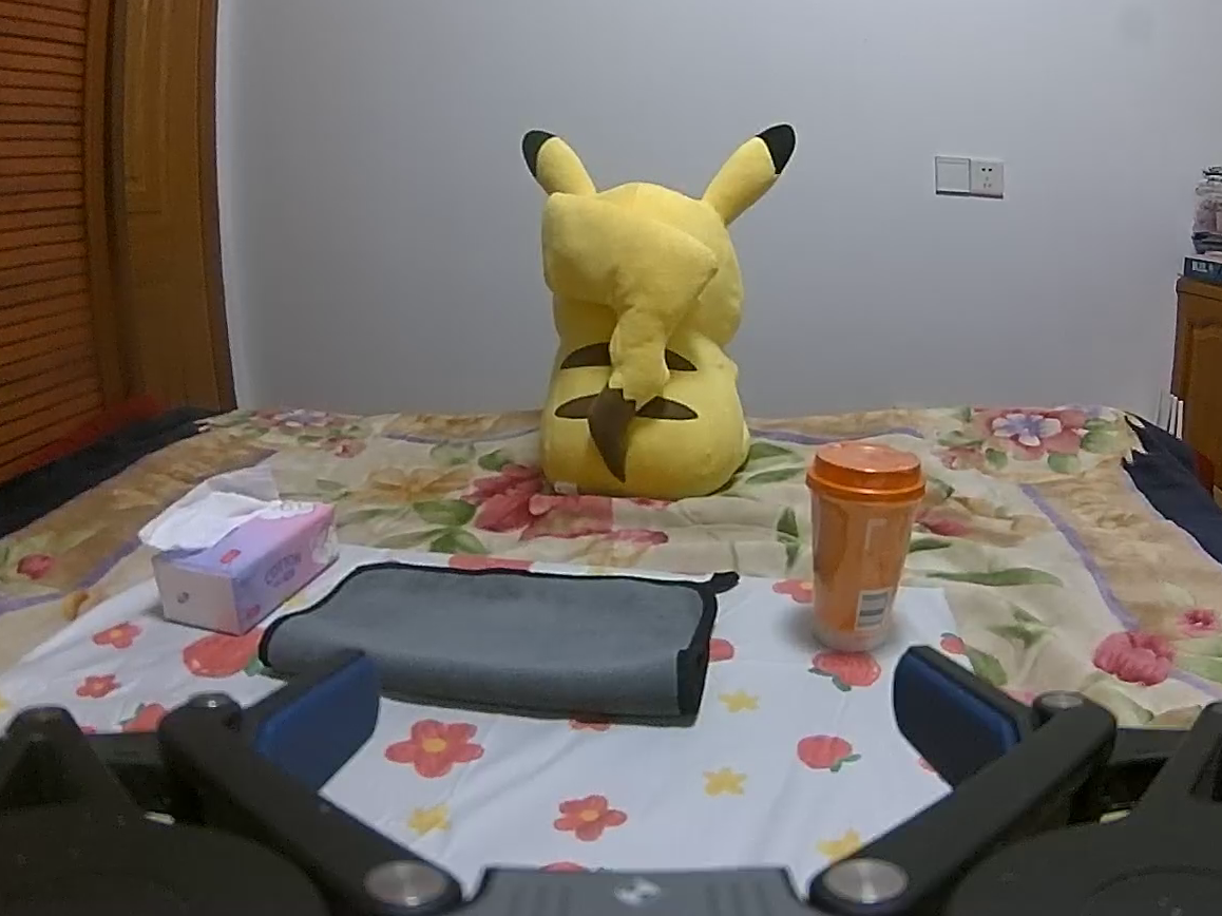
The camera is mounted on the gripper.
Query: Give me the width of the orange cup at (867,490), please.
Result: 2.5 inches
Query: Need the orange cup at (867,490)'s length.
Result: 5.6 inches
Query: ok so the yellow plush toy at (638,262) and the orange cup at (867,490), which one is further away from the camera in this shot
Result: the yellow plush toy
Query: depth of the tissue box at (228,586)
Result: 20.3 inches
